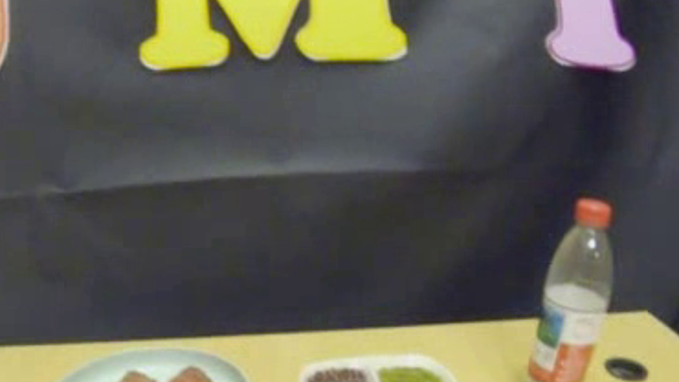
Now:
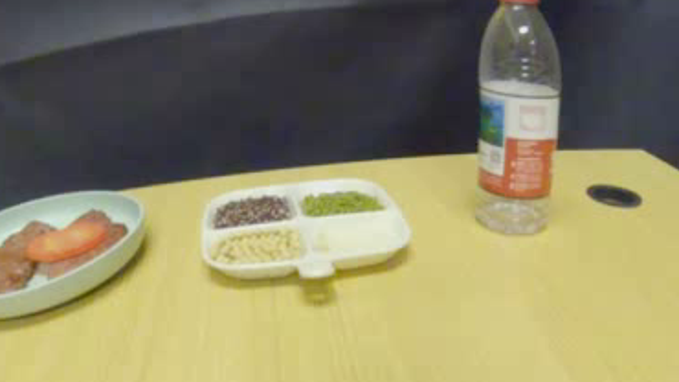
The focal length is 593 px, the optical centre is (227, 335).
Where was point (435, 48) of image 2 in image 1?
[484, 211]
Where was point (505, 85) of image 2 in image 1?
[565, 294]
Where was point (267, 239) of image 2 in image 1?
out of view
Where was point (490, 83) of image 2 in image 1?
[554, 292]
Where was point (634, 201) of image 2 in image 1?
[642, 374]
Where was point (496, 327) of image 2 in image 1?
out of view
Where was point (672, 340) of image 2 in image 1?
out of view
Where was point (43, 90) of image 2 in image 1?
[123, 223]
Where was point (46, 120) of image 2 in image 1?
[124, 252]
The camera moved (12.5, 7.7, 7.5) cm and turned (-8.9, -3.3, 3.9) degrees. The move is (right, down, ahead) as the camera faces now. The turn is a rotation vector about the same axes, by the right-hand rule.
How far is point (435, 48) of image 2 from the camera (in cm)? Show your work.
In image 1: (484, 211)
Lens distortion: too large to triangulate
Estimated depth ≈ 65.4 cm
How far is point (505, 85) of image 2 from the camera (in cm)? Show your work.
In image 1: (565, 294)
Lens distortion: too large to triangulate
Estimated depth ≈ 37.5 cm
